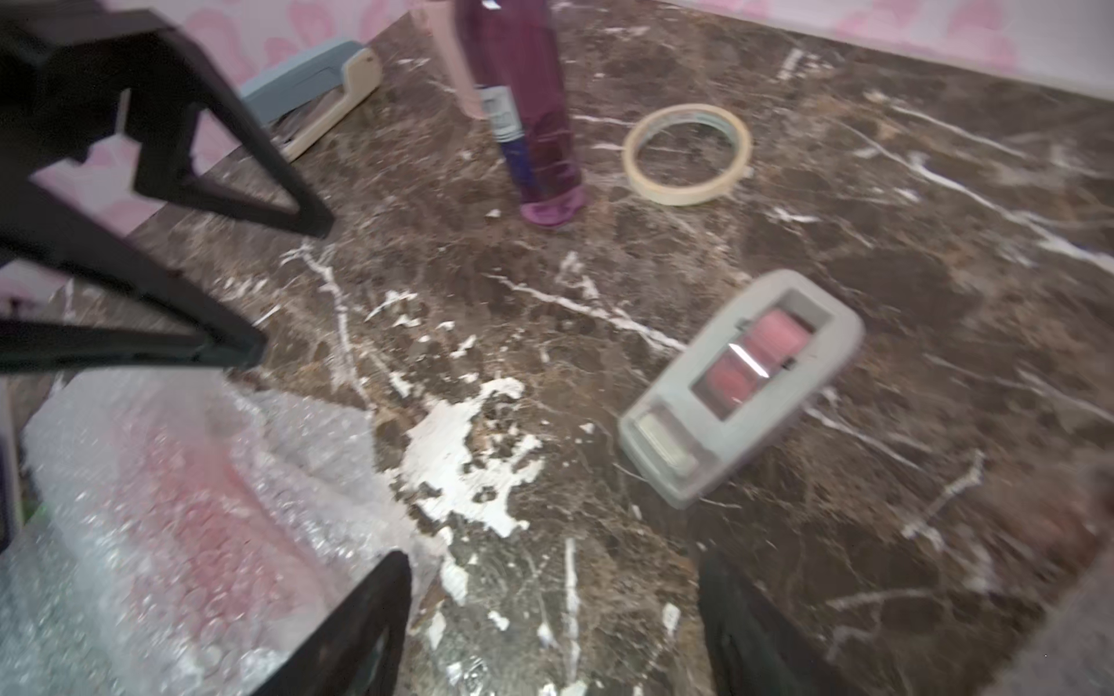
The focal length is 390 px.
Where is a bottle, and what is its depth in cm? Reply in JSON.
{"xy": [505, 30], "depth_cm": 19.3}
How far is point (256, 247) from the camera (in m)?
0.377
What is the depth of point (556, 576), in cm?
20.4
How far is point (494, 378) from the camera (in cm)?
26.0
